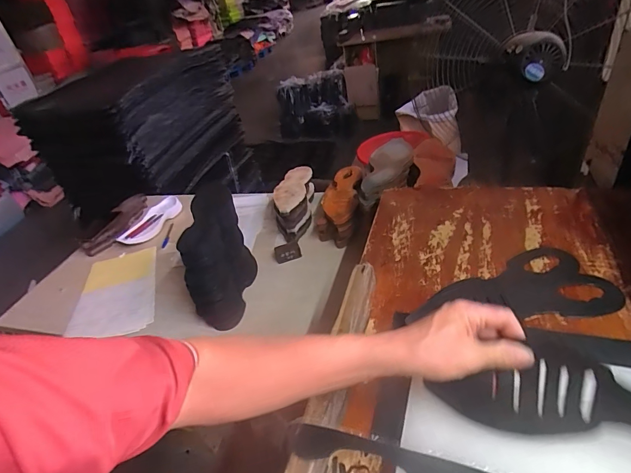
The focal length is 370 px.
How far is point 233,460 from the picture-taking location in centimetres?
131.3

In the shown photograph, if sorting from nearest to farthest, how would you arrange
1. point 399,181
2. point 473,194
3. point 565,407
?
point 565,407 → point 473,194 → point 399,181

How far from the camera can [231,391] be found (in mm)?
353

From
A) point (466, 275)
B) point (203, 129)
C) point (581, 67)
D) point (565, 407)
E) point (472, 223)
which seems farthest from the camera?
point (203, 129)

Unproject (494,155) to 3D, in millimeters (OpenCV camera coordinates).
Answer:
(721, -326, 1525)

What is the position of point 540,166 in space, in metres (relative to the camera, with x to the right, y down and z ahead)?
(0.781, -0.244, 1.315)

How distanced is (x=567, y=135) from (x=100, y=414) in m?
1.445

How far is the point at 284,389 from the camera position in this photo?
36.0 cm

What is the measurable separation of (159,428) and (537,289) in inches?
20.57

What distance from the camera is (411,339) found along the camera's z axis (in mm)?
363

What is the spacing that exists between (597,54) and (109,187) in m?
1.925

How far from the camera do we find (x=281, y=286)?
93.5 centimetres

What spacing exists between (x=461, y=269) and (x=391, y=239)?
0.466ft

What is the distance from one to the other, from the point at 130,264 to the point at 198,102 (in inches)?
46.41

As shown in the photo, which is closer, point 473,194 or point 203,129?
point 473,194

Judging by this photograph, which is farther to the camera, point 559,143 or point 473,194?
point 559,143

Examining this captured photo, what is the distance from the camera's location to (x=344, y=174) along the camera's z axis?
1161mm

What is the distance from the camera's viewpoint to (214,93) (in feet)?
6.994

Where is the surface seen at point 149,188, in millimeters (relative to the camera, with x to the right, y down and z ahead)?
(-758, -221, 1664)

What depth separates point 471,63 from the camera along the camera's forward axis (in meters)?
1.245

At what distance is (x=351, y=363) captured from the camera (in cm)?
36.4

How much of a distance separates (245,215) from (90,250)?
21.34 inches

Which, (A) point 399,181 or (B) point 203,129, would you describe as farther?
(B) point 203,129
